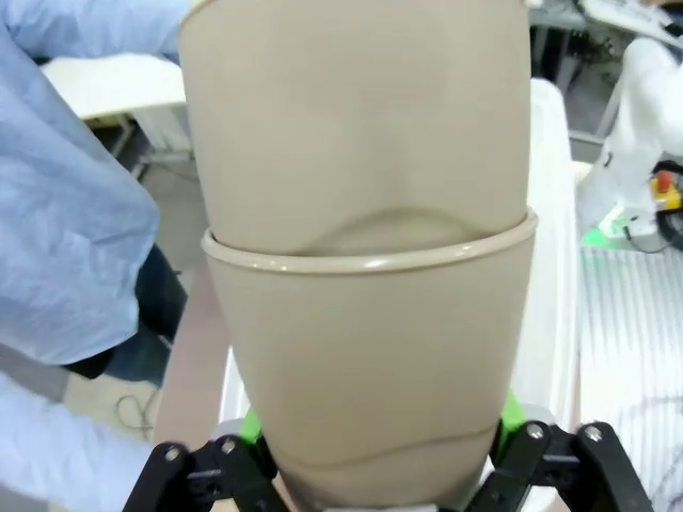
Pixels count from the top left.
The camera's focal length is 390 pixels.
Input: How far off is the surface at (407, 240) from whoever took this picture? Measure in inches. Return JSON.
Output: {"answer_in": 2.4}
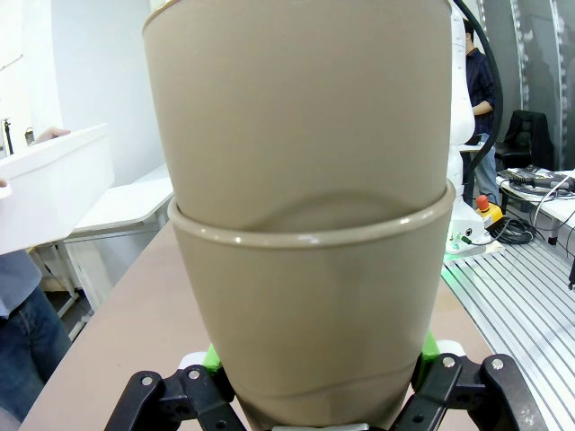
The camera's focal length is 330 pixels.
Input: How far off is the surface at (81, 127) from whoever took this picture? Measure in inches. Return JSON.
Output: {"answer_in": 70.8}
